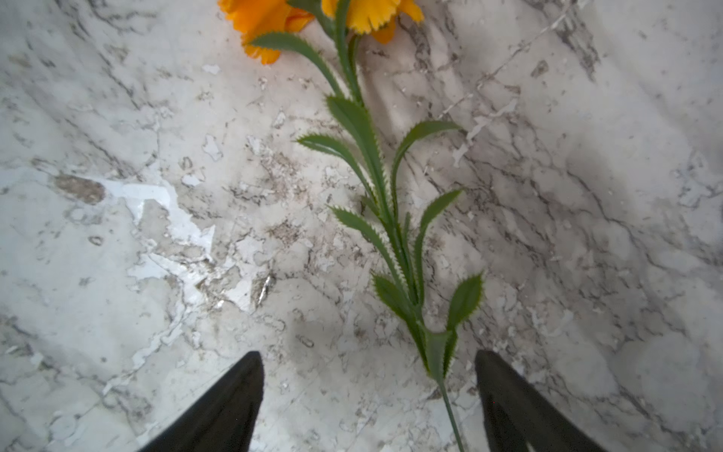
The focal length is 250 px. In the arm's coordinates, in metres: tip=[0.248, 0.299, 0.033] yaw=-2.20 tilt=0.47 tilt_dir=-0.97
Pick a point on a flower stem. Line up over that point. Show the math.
Flower stem: pixel (443, 388)
Spot straight below the gripper: (355, 337)
Error right in the image ~ 0.044 m
Error up in the image ~ -0.027 m
Image right, in the arm's axes = (cos(yaw), sin(yaw)) = (cos(-2.20), sin(-2.20)) = (-0.589, -0.808)
Image up, in the arm's axes = (-sin(yaw), cos(yaw)) = (0.808, -0.589)
Move = error right * image right + error up * image up = 0.044 * (-0.589, -0.808) + (-0.027) * (0.808, -0.589) = (-0.048, -0.020) m
New position = tip + move = (0.248, 0.299) + (-0.048, -0.020) = (0.200, 0.279) m
Length of the move = sqrt((-0.048)**2 + (-0.020)**2) = 0.052 m
Lined up before the move (within 0.02 m)? 0.052 >= 0.02, so no
